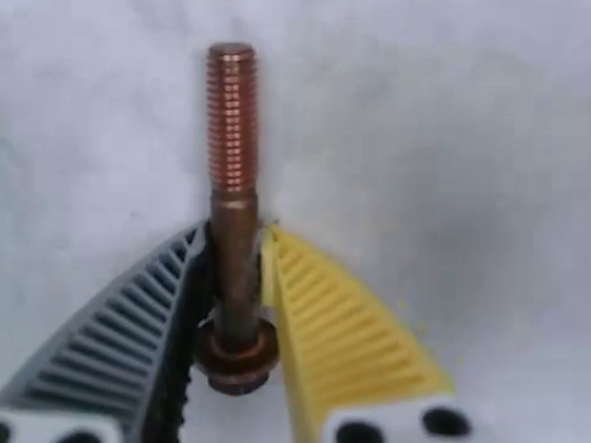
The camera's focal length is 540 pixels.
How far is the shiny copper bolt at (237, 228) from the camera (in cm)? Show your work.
Physical size ~ 7.8 cm
Opposite edges: (237, 43), (237, 394)
Size in pixels = 394 - 43 = 351 px
Distance = focal length * physical size / size in pixels = 540 * 7.8 / 351 = 12.0 cm
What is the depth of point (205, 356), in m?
0.123
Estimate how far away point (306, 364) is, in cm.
8.8
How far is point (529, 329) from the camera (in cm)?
14.5
